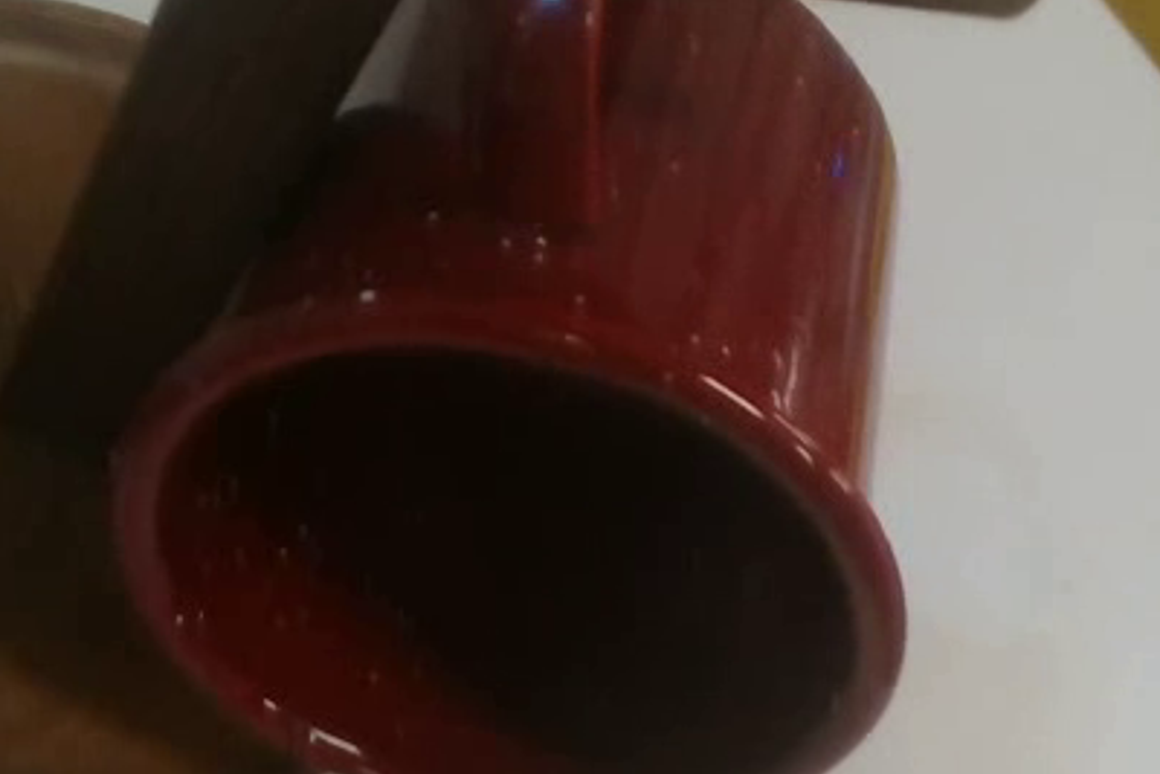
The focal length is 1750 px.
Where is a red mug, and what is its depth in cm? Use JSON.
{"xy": [494, 511], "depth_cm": 28.2}
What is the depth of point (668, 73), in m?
0.22
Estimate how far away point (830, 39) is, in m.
0.24
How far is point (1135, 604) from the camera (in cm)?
39.6
